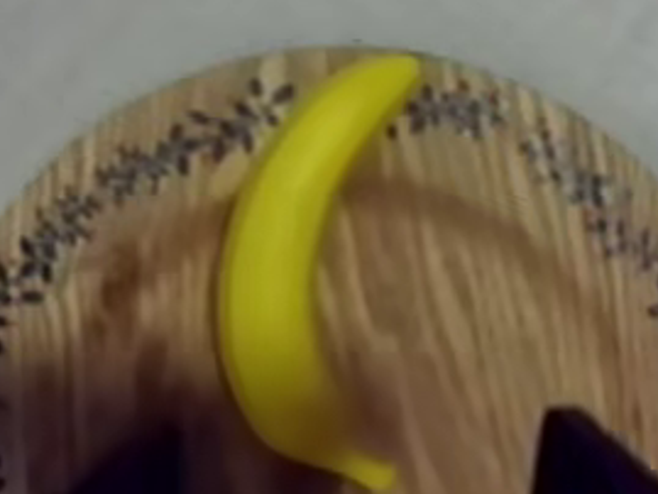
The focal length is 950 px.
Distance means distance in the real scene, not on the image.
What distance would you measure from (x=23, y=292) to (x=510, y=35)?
215 mm

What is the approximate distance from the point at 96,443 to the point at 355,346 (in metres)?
0.104

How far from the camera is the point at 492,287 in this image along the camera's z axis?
0.348 metres

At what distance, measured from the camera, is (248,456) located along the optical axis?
34.0 cm

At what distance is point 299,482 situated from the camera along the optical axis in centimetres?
33.8

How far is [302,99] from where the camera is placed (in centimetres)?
34.4

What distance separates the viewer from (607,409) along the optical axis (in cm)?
34.1

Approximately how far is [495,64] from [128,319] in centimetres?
17.2

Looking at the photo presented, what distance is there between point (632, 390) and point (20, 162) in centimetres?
25.4

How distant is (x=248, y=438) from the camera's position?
34.1cm

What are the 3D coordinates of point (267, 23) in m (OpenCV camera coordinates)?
(-0.024, -0.089, 0.369)

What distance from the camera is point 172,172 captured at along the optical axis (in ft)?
1.159

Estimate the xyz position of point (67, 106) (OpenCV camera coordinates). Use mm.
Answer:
(-105, -56, 368)

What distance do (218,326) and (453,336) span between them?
8.6cm

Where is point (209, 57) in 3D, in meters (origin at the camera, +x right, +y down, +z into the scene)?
(-0.048, -0.075, 0.369)

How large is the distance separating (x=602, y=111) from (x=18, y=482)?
26.9cm

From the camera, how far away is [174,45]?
37.0 centimetres

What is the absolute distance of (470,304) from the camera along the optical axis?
1.141 feet
